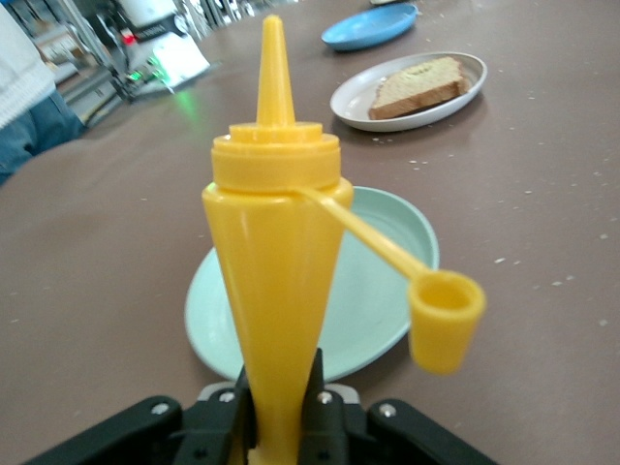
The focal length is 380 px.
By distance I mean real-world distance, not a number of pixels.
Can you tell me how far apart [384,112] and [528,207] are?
0.705ft

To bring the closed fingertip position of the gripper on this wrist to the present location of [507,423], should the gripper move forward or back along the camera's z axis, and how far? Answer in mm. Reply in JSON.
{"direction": "forward", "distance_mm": 31}

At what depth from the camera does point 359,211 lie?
0.344m

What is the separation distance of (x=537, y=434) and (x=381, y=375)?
3.38 inches

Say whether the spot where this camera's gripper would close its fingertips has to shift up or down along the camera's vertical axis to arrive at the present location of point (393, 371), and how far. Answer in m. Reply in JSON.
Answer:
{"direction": "down", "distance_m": 0.026}

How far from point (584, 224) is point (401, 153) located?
7.64 inches

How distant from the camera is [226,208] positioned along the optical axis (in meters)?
0.097

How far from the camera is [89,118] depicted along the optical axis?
93.1cm

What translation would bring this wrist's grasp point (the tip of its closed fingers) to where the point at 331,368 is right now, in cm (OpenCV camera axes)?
(2.3, 2.4, 6.9)

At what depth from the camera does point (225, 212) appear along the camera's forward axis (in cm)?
9.7

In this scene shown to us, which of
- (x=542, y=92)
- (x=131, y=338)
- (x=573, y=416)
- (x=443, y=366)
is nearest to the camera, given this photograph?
(x=443, y=366)

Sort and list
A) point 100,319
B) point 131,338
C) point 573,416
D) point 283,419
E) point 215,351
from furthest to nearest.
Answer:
point 100,319 > point 131,338 > point 215,351 > point 573,416 > point 283,419

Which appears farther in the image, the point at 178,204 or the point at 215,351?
the point at 178,204

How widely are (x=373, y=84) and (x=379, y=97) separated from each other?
0.082 meters

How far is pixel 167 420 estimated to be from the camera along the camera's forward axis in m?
0.106

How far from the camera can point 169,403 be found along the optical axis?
0.372 feet

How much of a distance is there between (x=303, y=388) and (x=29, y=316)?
0.410 metres

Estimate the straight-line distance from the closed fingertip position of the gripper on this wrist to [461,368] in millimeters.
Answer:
118

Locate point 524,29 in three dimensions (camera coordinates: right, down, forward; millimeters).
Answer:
(328, -316, 573)

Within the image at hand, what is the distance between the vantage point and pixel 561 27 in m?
0.539

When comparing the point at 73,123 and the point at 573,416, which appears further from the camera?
the point at 73,123

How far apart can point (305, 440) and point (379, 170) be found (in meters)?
0.345

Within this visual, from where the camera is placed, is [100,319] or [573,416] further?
[100,319]

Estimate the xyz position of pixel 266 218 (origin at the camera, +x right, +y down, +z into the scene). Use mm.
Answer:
(-11, -4, 95)

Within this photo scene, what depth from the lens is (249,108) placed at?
0.674 meters

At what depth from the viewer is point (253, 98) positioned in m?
0.710

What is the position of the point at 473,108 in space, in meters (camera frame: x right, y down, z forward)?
(0.192, -0.150, 0.444)
